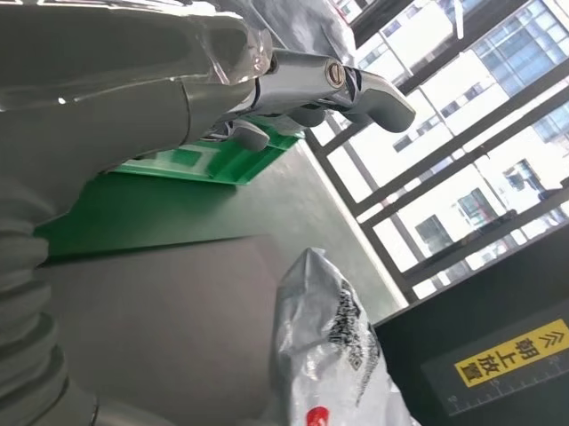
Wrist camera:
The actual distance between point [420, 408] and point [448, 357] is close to 5.4 cm.
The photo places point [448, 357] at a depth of 31.0 cm.
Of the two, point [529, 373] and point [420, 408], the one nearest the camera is point [529, 373].
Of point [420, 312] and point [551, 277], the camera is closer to point [551, 277].
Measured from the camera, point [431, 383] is 31.8 cm away.
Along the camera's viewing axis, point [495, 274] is 29.4 cm out.
